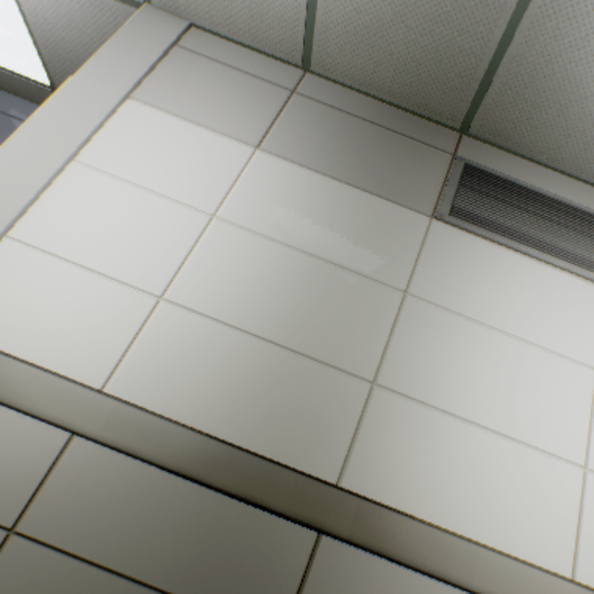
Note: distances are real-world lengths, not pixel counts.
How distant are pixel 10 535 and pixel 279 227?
1.62 metres

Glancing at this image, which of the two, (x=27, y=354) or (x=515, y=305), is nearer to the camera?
(x=27, y=354)

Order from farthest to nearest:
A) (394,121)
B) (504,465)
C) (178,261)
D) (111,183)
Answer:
(394,121), (111,183), (178,261), (504,465)

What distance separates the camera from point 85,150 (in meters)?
2.64

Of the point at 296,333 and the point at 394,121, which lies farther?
the point at 394,121

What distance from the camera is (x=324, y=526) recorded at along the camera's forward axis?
1819 mm

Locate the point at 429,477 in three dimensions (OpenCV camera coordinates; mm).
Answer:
(546, 743, 1971)

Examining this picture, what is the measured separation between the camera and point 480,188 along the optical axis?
273 centimetres

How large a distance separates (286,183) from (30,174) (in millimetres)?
1181

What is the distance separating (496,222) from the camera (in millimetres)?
2622

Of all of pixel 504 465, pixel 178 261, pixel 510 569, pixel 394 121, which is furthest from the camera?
pixel 394 121

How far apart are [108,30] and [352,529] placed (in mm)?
3351

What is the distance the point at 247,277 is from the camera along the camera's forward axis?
236cm

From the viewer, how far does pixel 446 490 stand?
1951 millimetres

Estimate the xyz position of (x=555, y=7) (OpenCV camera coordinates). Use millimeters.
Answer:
(1171, -1304, 2184)

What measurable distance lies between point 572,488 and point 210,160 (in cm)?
232

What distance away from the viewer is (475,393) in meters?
2.16

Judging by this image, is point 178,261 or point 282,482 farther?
point 178,261

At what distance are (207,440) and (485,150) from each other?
2.24 m

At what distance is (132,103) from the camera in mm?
2822

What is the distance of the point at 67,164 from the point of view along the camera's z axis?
2.58 meters

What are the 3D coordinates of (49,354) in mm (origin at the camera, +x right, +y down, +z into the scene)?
(-976, 235, 2132)

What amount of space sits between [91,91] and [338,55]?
4.36 feet
